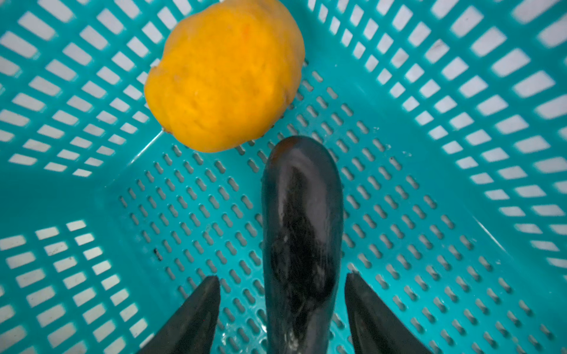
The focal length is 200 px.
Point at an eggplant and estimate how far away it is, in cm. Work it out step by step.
Position in the image: (302, 187)
Opposite edges: (263, 245), (340, 245)
Apparent size = 340 - 263 = 77 px
Real size ~ 3.8 cm
Distance = focal length * real size / apparent size = 200 * 3.8 / 77 = 9.9 cm
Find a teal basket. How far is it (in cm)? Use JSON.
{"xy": [432, 96], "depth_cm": 10.2}
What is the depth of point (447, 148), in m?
0.113
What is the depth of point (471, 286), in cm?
12.0
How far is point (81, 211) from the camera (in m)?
0.134
